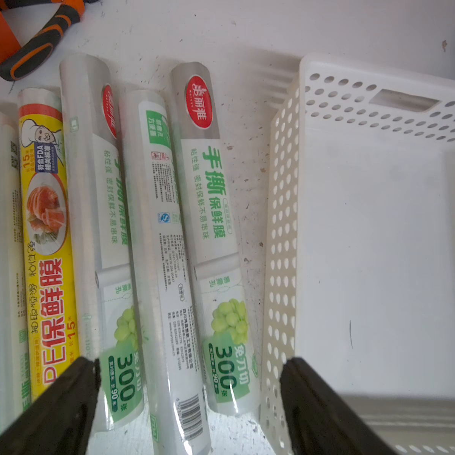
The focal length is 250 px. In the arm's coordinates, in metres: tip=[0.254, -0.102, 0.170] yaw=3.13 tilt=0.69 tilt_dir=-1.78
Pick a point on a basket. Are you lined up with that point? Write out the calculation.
Basket: at (410, 283)
Going straight down, the gripper lands at: (168, 323)
Error right in the image ≈ 0.278 m
Error up in the image ≈ 0.027 m
Image right, in the arm's axes = (cos(yaw), sin(yaw)) = (cos(3.13), sin(3.13)) = (-1.000, 0.012)
Image up, in the arm's axes = (-sin(yaw), cos(yaw)) = (-0.012, -1.000)
Move = error right * image right + error up * image up = 0.278 * (-1.000, 0.012) + 0.027 * (-0.012, -1.000) = (-0.278, -0.024) m
Target = tip + move = (0.254, -0.102) + (-0.278, -0.024) = (-0.024, -0.126) m
Distance to move = sqrt((-0.278)^2 + (-0.024)^2) = 0.279 m
Lined up (within 0.02 m)? 0.279 >= 0.02, so no
